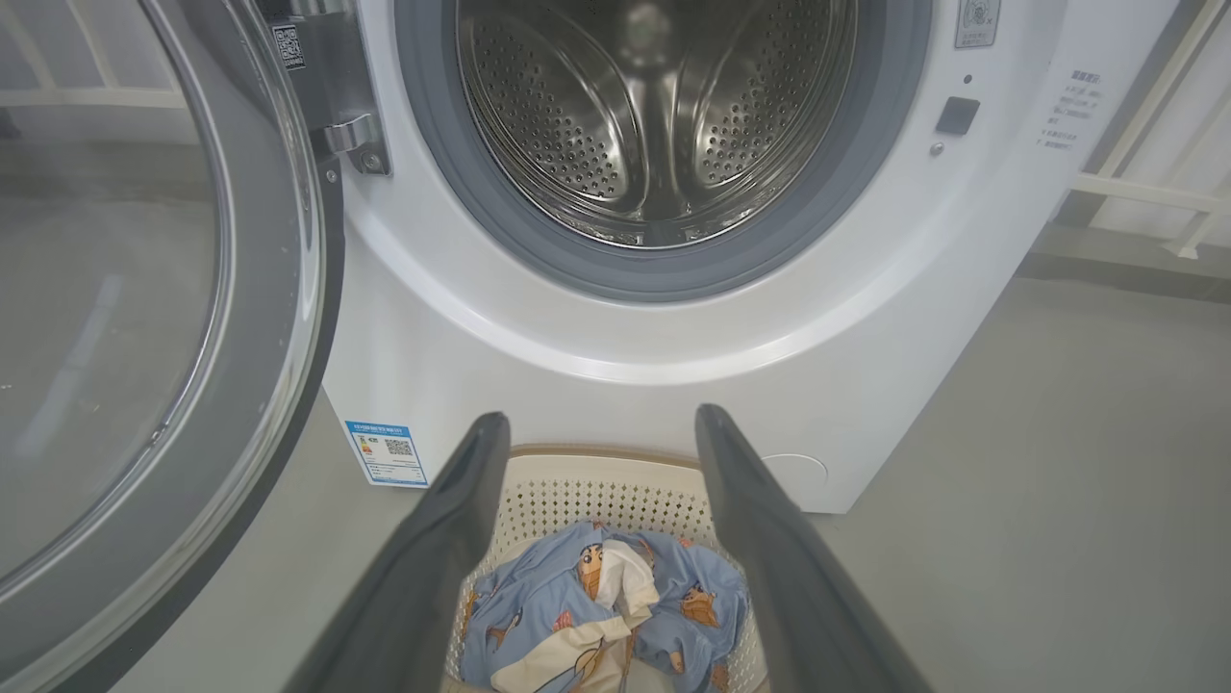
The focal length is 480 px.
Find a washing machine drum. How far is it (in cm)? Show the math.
Location: (660, 133)
Edges: (431, 150), (888, 150)
Size in pixels = 888 − 431 = 457 px
Physical size ≈ 30.6 cm
Depth = focal length × physical size ÷ size in pixels = 480 × 30.6 ÷ 457 = 32.1 cm
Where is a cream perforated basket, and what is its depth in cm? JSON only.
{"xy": [570, 487], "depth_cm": 49.0}
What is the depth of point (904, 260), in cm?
35.4
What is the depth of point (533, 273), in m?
0.38
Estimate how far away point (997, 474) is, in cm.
64.6
